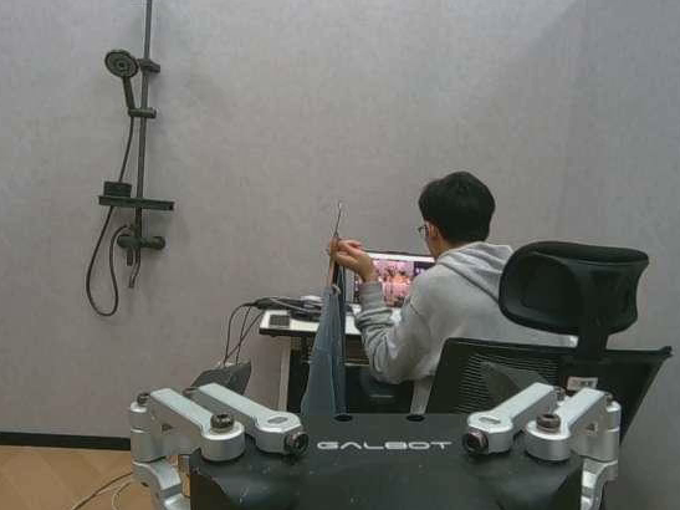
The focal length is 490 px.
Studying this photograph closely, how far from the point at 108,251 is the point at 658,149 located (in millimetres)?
2104

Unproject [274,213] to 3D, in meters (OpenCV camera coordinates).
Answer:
(-0.282, -0.178, 2.098)

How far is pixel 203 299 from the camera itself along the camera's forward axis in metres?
2.12

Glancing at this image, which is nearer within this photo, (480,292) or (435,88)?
(480,292)

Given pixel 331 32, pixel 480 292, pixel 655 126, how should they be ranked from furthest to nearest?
pixel 331 32
pixel 655 126
pixel 480 292

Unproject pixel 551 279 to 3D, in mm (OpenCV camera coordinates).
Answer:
(364, 42, 833)

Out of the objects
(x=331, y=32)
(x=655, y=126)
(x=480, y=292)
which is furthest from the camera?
(x=331, y=32)

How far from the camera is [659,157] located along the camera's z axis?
156.2 cm

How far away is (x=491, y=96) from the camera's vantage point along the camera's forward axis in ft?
6.89

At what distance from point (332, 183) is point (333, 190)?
32mm

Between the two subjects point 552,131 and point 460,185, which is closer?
point 460,185

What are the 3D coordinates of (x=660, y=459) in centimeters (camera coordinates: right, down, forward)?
(97.3, 62.1, 145.0)

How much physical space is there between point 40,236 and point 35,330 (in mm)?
404

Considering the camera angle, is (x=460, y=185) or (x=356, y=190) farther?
(x=356, y=190)

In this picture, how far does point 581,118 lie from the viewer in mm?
2046

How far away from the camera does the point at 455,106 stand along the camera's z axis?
6.876 ft

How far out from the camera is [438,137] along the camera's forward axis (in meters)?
2.10

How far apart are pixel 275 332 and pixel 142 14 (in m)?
1.42

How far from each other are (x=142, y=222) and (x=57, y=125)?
1.692ft

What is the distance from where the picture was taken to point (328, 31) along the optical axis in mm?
2034

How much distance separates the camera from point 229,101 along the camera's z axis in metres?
2.04

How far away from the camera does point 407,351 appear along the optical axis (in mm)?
1165

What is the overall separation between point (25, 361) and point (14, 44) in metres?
1.32
